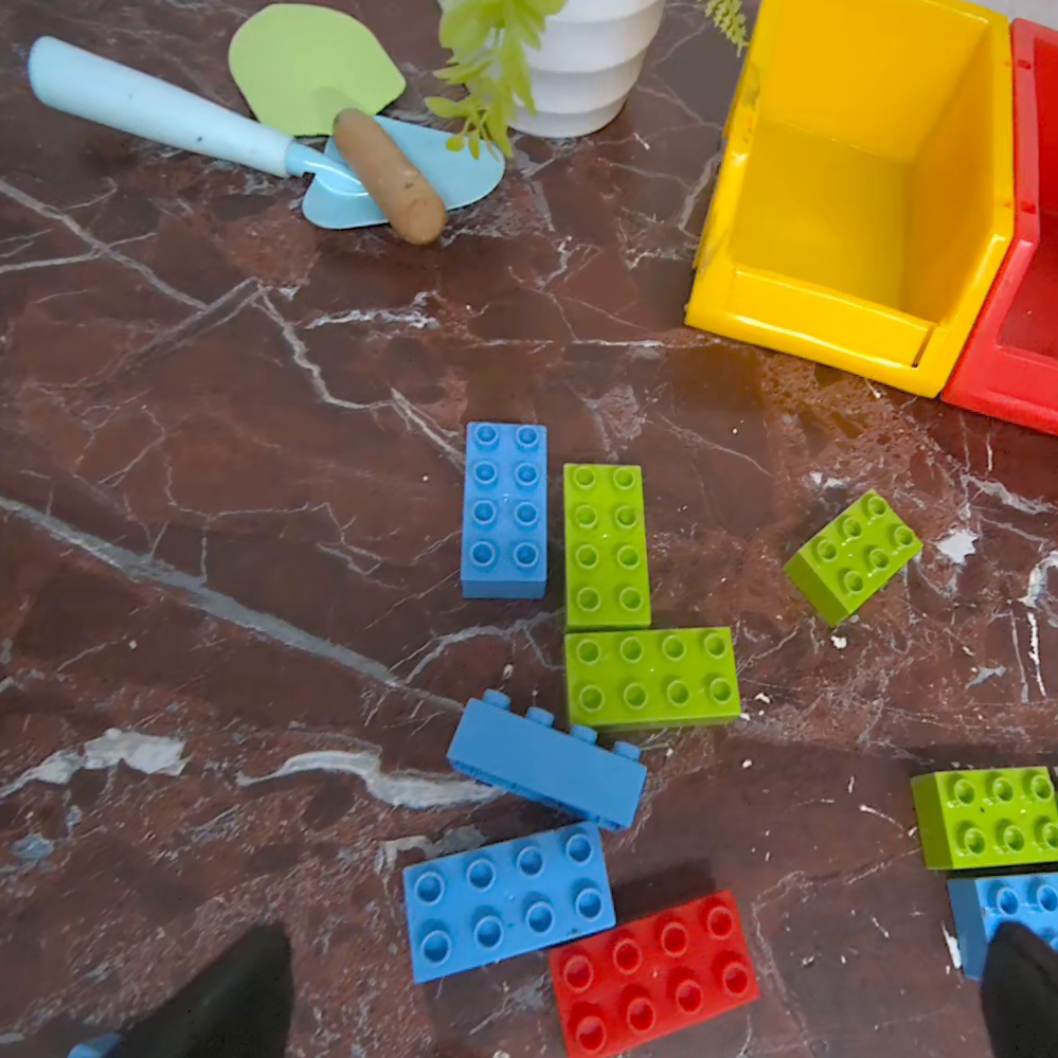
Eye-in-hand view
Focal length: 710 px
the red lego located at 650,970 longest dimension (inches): 2.5
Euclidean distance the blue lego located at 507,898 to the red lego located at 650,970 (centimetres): 5.1
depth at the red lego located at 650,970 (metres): 0.230
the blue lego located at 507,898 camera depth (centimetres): 23.0
